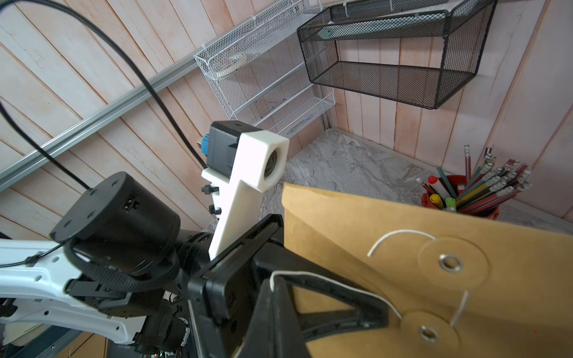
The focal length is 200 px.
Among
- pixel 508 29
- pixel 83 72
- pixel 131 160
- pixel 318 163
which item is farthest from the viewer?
pixel 318 163

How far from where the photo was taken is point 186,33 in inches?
19.89

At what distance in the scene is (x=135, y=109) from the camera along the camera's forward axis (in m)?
0.519

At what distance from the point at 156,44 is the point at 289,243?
0.573 metres

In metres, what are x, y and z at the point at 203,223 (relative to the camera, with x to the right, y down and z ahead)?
(-0.269, 0.166, 0.756)

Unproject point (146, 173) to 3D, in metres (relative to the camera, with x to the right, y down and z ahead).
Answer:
(-0.380, -0.008, 0.594)

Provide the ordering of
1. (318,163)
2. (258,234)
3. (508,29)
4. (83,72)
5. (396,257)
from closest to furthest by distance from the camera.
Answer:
(396,257), (258,234), (508,29), (83,72), (318,163)

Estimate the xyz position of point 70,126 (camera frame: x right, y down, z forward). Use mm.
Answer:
(-480, -110, 470)

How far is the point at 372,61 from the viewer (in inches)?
20.64

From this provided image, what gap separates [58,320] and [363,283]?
0.437 metres

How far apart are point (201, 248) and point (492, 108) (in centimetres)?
57.9

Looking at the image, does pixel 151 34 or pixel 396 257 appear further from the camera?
pixel 151 34

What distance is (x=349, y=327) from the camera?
11.7 cm

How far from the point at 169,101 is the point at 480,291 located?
63.8 centimetres

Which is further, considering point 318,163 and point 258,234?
point 318,163

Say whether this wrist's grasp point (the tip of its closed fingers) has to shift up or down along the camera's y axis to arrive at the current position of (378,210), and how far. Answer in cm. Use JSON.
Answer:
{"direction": "up", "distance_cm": 3.5}

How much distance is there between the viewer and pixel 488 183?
30.5 centimetres

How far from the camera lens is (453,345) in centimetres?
9.5

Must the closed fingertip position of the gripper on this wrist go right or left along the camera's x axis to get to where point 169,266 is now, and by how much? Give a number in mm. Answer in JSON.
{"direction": "left", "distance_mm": 88}

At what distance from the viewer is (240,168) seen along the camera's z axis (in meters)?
0.120

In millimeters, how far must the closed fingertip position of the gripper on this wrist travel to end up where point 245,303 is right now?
38

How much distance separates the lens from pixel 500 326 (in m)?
0.085

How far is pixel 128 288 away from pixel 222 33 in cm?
57.5

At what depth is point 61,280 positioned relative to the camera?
20.5 cm

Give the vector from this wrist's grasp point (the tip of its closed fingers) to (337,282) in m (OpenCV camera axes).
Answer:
(0.034, 0.005, 0.017)

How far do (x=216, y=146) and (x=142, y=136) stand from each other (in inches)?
21.23

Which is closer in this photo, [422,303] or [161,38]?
[422,303]
